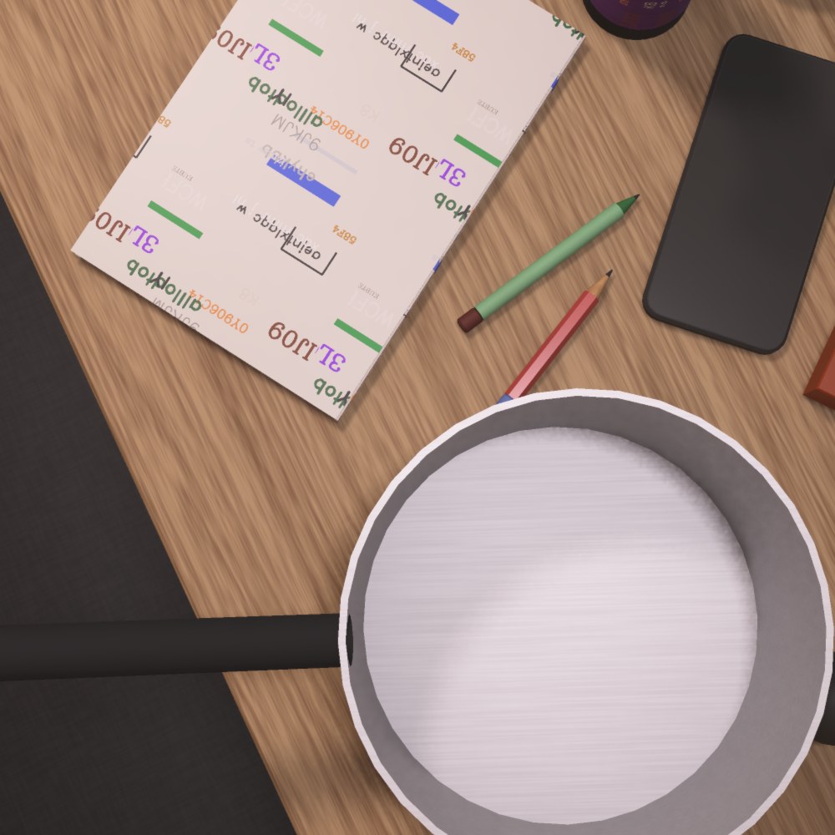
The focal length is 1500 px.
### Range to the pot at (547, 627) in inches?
Estimated at 28.2 inches.

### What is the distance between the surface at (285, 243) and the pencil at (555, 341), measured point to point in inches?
About 5.5 inches, straight-line.

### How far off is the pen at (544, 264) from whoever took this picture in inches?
28.7 inches, roughly.

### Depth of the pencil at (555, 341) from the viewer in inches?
Somewhere near 28.6 inches.

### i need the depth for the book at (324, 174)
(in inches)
Close to 28.8 inches.

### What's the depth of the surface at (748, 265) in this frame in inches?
Approximately 28.7 inches.

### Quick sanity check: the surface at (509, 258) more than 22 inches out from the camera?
Yes

